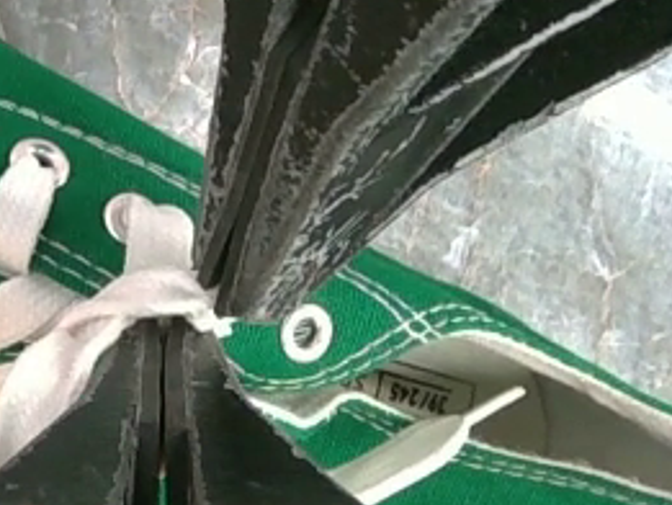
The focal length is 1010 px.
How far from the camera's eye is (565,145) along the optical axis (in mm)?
283

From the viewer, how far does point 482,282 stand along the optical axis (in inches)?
10.55

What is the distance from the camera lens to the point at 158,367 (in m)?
0.12

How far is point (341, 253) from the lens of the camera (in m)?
0.13

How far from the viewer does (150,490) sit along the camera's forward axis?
0.09 meters

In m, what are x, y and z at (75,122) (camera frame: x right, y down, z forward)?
(-0.045, -0.023, 0.170)

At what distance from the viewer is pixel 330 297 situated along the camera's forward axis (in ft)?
0.55

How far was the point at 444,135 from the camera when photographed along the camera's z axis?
0.387 feet

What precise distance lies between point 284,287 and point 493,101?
3.4 centimetres

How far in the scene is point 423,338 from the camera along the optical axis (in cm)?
17.6

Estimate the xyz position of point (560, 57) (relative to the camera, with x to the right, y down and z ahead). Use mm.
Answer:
(26, -23, 124)

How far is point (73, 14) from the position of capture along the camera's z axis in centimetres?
21.1

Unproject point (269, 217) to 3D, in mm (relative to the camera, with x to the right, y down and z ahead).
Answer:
(-8, -4, 113)

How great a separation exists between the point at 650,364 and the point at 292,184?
0.21m

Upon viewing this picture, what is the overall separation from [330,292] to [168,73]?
0.266ft

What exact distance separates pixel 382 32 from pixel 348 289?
0.280 ft
